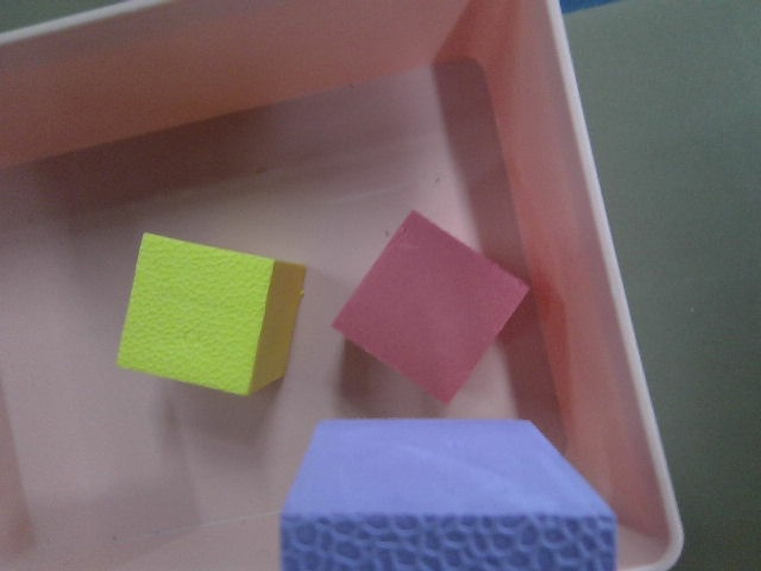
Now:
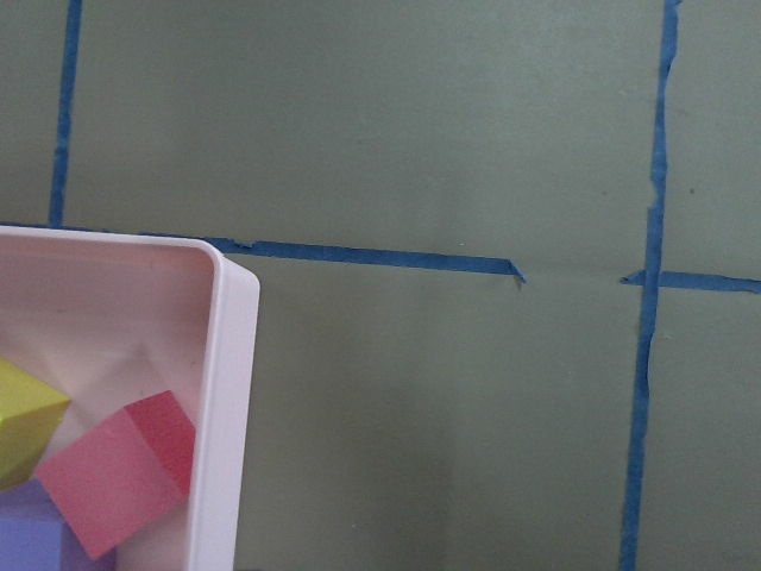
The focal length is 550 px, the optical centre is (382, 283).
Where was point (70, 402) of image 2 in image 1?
[306, 270]
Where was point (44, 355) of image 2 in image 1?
[256, 228]
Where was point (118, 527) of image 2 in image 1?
[459, 356]
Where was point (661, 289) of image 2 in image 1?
out of view
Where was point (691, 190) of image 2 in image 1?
out of view
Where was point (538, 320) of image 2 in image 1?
out of view
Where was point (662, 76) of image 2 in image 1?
out of view
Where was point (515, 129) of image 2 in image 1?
out of view
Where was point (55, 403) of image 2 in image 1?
[297, 270]
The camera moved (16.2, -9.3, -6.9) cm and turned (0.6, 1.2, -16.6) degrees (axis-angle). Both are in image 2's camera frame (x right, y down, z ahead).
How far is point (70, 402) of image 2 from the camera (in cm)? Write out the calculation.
Same point in image 1: (306, 270)
Lens distortion: small
With the camera's turn undone = (306, 270) rotated by (-0.6, -1.2, 16.6) degrees = (300, 253)
Disparity in x = 300 − 70 = 230 px
Pixels from centre = 300 − 382 = -82 px
Depth = (focal length × move right − pixels from centre × move ahead) / disparity = (550 × 16.2 − (-82) × (-6.9)) / 230 = (8910 − 565.8) / 230 = 8344.2 / 230 = 36.3 cm
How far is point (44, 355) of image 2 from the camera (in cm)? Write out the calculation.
Same point in image 1: (256, 228)
Lens distortion: small
With the camera's turn undone = (256, 228) rotated by (-0.6, -1.2, 16.6) degrees = (264, 198)
Disparity in x = 264 − 44 = 220 px
Pixels from centre = 264 − 382 = -118 px
Depth = (focal length × move right − pixels from centre × move ahead) / disparity = (550 × 16.2 − (-118) × (-6.9)) / 220 = (8910 − 814.2) / 220 = 8095.8 / 220 = 36.8 cm
